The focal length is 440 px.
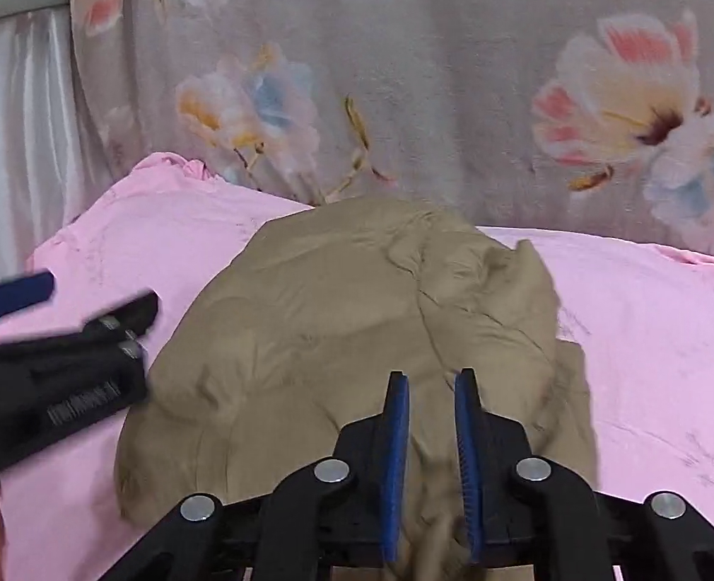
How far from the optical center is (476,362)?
0.746 feet

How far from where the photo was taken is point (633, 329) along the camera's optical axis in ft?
1.080

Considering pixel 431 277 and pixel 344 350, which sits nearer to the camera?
pixel 344 350

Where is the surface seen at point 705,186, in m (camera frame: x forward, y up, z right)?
(0.353, 0.113, 0.371)

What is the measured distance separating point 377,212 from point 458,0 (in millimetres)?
230

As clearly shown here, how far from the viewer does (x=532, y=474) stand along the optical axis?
6.9 cm

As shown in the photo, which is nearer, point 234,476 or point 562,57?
point 234,476

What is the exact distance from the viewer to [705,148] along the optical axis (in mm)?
326

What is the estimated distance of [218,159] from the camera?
25.32 inches

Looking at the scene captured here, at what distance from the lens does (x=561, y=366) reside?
24.6 cm

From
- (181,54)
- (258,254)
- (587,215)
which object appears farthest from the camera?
(181,54)

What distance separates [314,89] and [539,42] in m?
0.266

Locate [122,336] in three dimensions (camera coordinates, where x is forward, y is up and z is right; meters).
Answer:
(0.149, -0.018, -0.090)

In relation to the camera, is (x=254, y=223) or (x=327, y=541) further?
(x=254, y=223)

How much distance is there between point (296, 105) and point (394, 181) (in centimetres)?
15.9

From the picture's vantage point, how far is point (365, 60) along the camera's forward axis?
0.435m

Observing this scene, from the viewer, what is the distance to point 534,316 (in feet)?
0.803

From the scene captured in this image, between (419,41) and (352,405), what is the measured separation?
0.366m

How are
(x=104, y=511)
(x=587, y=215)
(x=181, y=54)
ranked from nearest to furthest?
(x=104, y=511) < (x=587, y=215) < (x=181, y=54)

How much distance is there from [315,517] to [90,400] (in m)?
0.097

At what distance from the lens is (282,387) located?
232 millimetres

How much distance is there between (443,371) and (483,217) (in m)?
0.331

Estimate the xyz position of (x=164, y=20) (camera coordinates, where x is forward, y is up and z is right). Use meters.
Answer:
(0.508, 0.383, -0.302)
